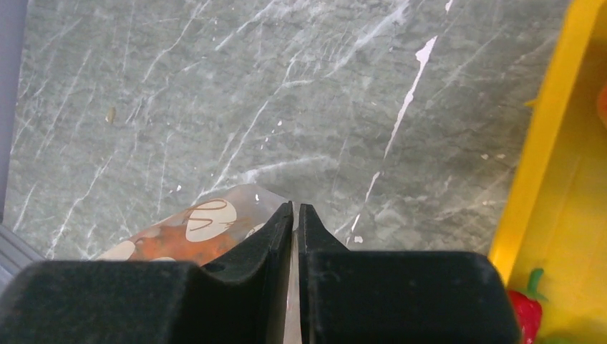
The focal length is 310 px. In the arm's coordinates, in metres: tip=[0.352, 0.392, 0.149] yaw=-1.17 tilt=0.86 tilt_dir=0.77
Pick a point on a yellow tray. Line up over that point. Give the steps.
Yellow tray: pixel (550, 236)
Where the gripper would land: (362, 180)
Gap right in the image ≈ 0.137 m
Gap up in the image ≈ -0.035 m
Image right, in the arm's axes = (cos(yaw), sin(yaw)) = (cos(-1.17), sin(-1.17)) = (0.390, -0.921)
Image up, in the arm's axes = (-sin(yaw), cos(yaw)) = (0.921, 0.390)
Move = gap right * image right + gap up * image up = 0.137 * (0.390, -0.921) + (-0.035) * (0.921, 0.390) = (0.021, -0.140) m
Goal = tip + move = (0.352, 0.392) + (0.021, -0.140) = (0.373, 0.252) m
Distance to move = sqrt(0.021^2 + (-0.140)^2) = 0.142 m
Lined up to begin with (within 0.02 m)? 0.142 >= 0.02, so no
